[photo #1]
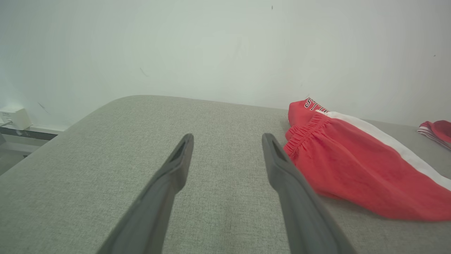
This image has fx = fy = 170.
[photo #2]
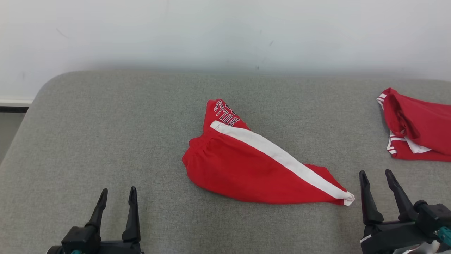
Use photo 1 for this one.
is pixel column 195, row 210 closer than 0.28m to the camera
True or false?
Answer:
true
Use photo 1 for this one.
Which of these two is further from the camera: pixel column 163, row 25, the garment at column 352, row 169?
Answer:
pixel column 163, row 25
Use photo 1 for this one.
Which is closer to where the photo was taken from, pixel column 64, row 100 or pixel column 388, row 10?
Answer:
pixel column 388, row 10
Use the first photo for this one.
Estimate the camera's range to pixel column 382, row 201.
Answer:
approx. 0.186m
